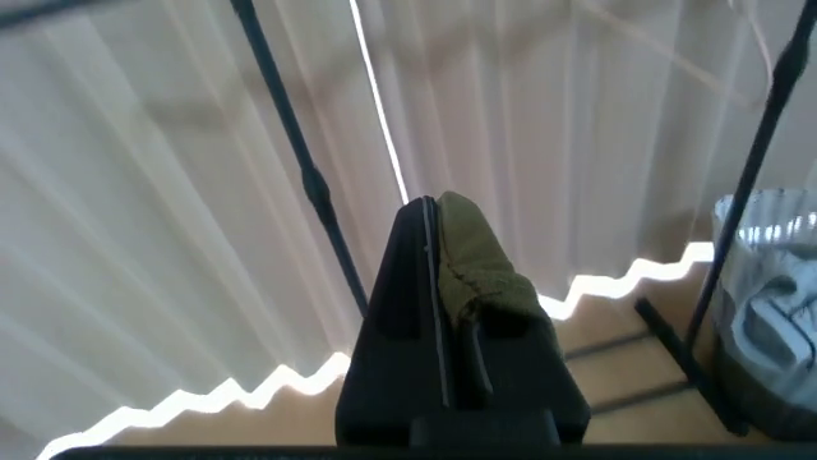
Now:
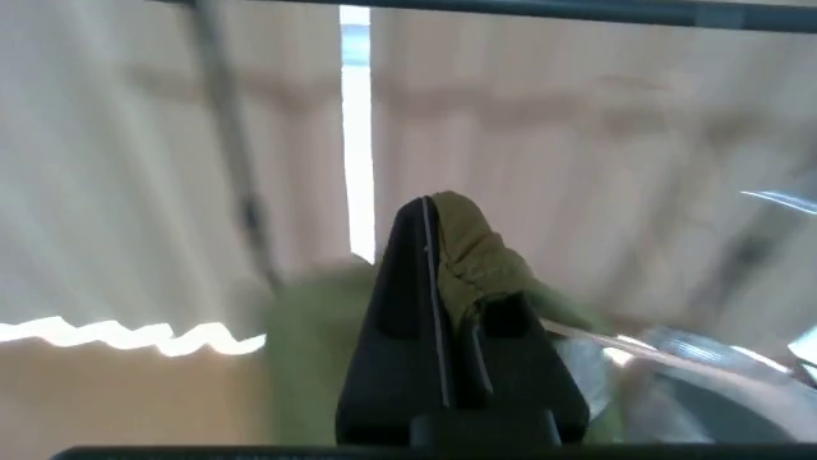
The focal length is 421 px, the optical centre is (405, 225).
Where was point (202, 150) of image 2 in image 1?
[234, 176]
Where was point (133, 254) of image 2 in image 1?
[191, 312]
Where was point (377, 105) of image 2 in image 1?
[388, 71]
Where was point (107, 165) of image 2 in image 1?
[148, 223]
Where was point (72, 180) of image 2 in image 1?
[118, 251]
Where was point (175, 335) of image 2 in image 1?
[249, 388]
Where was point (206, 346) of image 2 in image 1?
[285, 389]
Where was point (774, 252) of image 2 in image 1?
[797, 96]
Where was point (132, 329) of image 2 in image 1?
[205, 393]
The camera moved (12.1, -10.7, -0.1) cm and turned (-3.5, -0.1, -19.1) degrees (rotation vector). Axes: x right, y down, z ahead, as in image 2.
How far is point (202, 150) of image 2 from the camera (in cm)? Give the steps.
In image 1: (234, 176)
Lens distortion: small
Corrected for the turn = (234, 176) rotated by (3.5, 0.1, 19.1) degrees = (263, 96)
Shift in x = 263 − 202 = 61 px
Pixels from centre = 263 − 405 = -142 px
Depth = (focal length × move right − pixels from centre × move ahead) ÷ shift = (421 × 12.1 − (-142) × (-0.1)) ÷ 61 = (5094.1 − 14.2) ÷ 61 = 5079.9 ÷ 61 = 83.3 cm
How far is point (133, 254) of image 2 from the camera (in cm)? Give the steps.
In image 1: (191, 312)
Lens distortion: small
Corrected for the turn = (191, 312) rotated by (3.5, 0.1, 19.1) degrees = (181, 212)
Shift in x = 181 − 133 = 48 px
Pixels from centre = 181 − 405 = -224 px
Depth = (focal length × move right − pixels from centre × move ahead) ÷ shift = (421 × 12.1 − (-224) × (-0.1)) ÷ 48 = (5094.1 − 22.4) ÷ 48 = 5071.7 ÷ 48 = 105.7 cm
